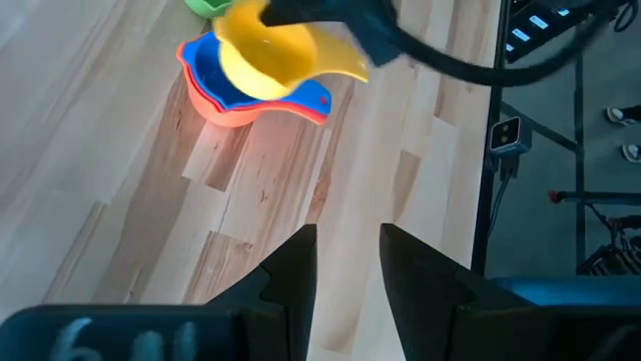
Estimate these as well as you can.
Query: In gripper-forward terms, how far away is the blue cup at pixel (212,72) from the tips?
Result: ~21.0 centimetres
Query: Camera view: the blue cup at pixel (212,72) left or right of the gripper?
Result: Left
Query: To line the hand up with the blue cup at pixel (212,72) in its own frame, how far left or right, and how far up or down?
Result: Left: 11.0 centimetres, then up: 5.0 centimetres
